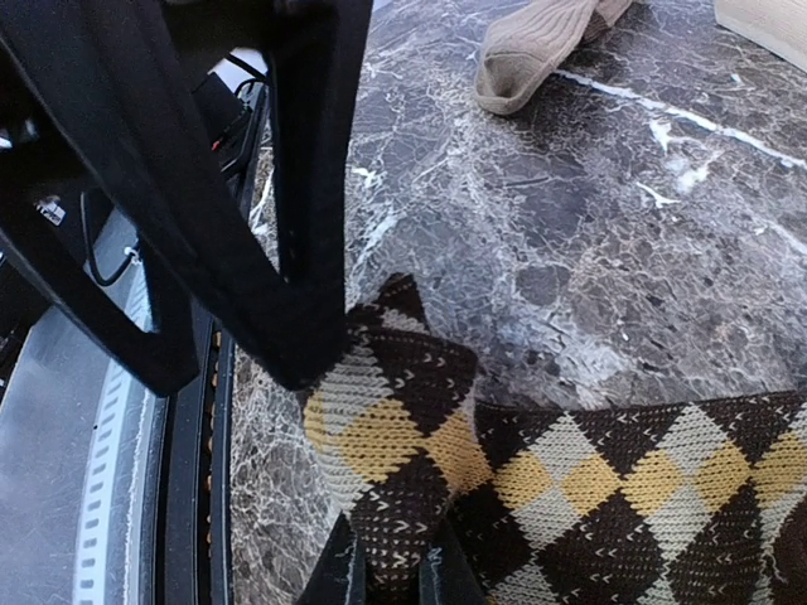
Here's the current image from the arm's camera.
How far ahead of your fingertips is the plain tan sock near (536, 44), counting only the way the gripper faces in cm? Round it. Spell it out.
Thirteen centimetres
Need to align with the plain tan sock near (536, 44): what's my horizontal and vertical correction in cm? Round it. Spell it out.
Right: six centimetres / up: twelve centimetres
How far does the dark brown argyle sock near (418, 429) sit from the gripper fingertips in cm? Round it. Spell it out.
Three centimetres
